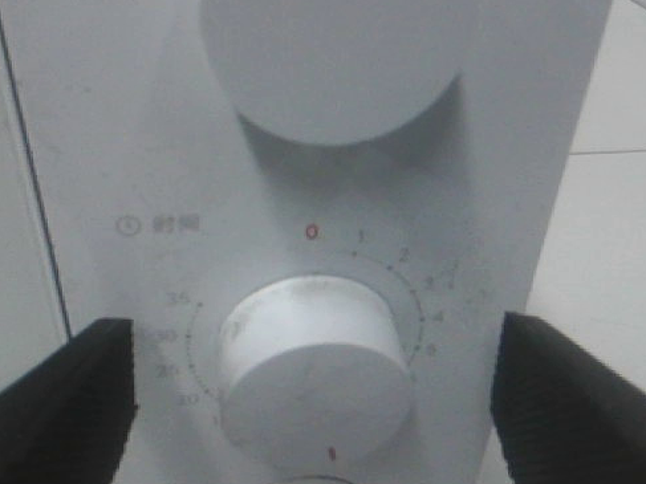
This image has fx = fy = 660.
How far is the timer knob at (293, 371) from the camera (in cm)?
12.6
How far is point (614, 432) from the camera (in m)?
0.080
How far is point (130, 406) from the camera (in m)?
0.115
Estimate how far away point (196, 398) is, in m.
0.145
